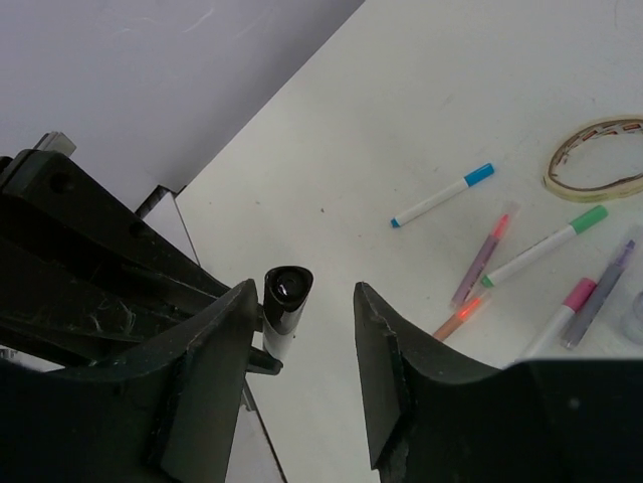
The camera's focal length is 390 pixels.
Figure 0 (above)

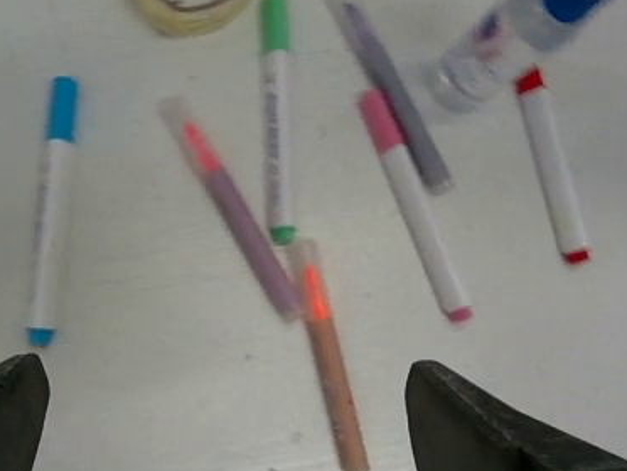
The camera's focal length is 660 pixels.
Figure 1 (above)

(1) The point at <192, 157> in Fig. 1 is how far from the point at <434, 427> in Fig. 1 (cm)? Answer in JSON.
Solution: {"estimate_cm": 22.0}
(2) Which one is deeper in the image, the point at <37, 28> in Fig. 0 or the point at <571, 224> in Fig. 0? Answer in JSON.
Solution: {"estimate": "point at <37, 28> in Fig. 0"}
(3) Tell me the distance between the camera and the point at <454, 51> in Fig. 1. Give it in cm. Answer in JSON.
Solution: {"estimate_cm": 33.6}
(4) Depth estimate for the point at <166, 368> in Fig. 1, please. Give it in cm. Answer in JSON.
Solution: {"estimate_cm": 30.1}
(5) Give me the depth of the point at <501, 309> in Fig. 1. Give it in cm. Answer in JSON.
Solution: {"estimate_cm": 35.0}
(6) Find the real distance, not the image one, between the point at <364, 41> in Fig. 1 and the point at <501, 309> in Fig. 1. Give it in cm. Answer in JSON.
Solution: {"estimate_cm": 15.3}
